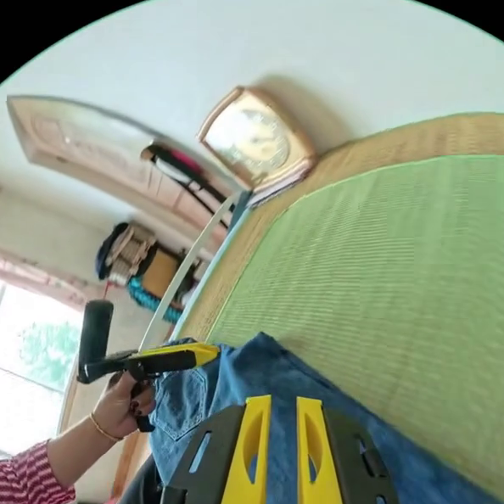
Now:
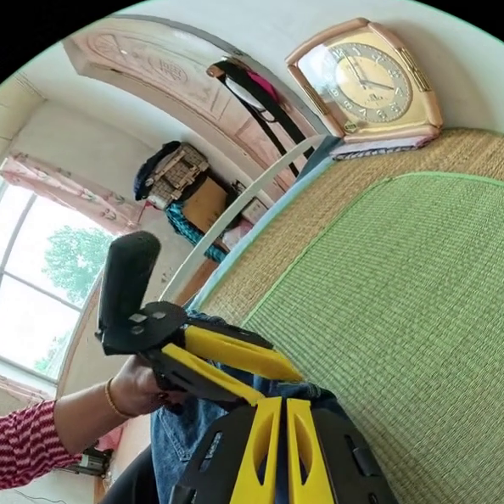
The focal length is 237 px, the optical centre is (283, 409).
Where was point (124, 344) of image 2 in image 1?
moved
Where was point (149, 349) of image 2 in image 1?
moved
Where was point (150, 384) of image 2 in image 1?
moved
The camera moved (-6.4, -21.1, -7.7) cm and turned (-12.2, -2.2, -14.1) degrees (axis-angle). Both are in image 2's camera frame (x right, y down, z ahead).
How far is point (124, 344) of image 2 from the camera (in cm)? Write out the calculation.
In image 1: it moved, so can't triangulate
Depth by eye ≈ 15.1 cm
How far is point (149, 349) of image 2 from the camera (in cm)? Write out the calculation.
In image 1: it moved, so can't triangulate
Depth by eye ≈ 15.2 cm
